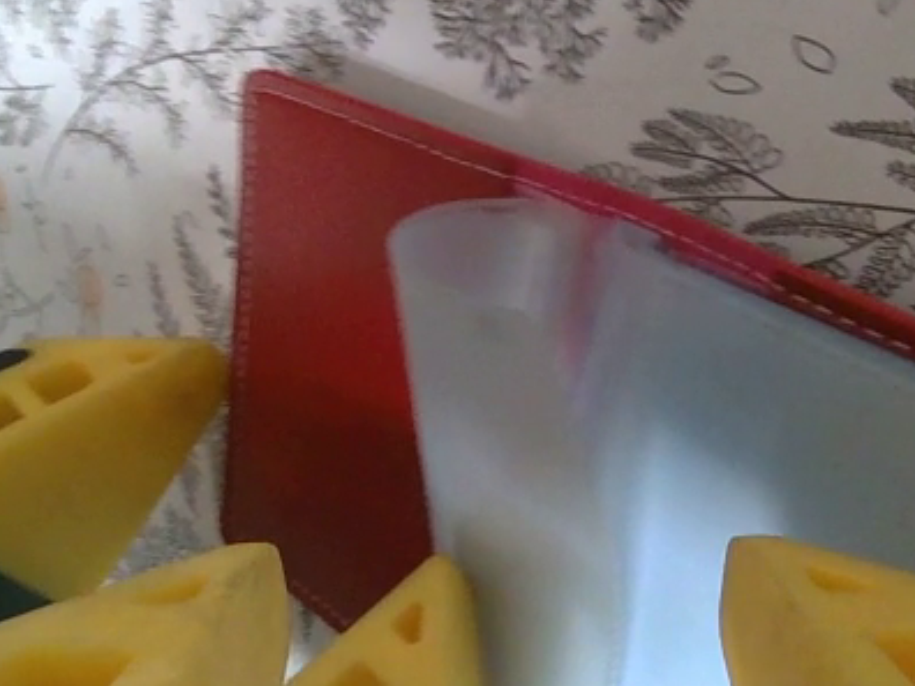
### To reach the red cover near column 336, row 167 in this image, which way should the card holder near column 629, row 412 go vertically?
up

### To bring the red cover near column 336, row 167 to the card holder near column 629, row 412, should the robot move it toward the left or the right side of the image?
right

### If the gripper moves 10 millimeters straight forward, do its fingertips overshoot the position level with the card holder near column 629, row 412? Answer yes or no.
no

